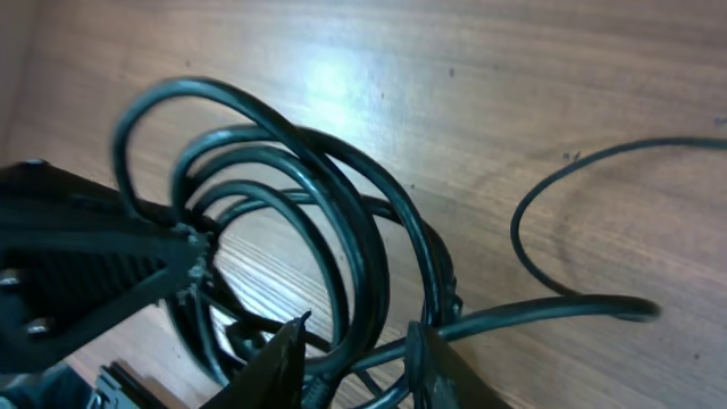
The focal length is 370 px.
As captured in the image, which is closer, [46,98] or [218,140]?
[218,140]

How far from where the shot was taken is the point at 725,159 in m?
0.239

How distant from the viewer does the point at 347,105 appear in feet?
1.165

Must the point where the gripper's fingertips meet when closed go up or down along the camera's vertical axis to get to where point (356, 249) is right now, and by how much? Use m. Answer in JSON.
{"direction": "up", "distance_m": 0.022}

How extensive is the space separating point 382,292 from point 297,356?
0.105ft

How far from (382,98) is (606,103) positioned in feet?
0.581

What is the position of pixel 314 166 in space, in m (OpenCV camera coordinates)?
(-0.013, -0.010, 0.102)

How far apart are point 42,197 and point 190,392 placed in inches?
14.81

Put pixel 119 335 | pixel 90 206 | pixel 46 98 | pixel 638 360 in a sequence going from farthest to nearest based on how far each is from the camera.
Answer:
pixel 46 98, pixel 119 335, pixel 638 360, pixel 90 206

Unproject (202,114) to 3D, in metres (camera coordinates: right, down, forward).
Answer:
(-0.186, -0.106, 0.434)

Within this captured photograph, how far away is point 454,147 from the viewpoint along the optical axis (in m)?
0.311

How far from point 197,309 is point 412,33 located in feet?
0.954

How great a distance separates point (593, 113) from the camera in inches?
10.64

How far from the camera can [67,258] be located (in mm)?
128

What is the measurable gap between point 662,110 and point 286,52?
33.1 cm

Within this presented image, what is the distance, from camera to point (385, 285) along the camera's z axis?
4.30 inches

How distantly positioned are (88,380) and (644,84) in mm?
713

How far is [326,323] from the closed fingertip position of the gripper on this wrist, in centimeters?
27.4

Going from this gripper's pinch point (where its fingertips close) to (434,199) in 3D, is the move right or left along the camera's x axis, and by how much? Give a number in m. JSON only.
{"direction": "right", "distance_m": 0.064}

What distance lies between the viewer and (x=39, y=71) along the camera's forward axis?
1.934 feet

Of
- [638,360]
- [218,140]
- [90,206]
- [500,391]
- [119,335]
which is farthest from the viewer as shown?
[119,335]

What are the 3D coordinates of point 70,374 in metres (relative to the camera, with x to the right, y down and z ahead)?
(-0.427, 0.252, 0.539)

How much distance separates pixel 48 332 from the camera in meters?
0.132

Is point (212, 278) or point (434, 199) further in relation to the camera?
point (434, 199)

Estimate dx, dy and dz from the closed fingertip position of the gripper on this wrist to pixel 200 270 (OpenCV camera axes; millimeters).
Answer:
(-59, -10, 42)

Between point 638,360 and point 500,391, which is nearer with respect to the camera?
point 638,360

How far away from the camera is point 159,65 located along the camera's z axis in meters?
0.470
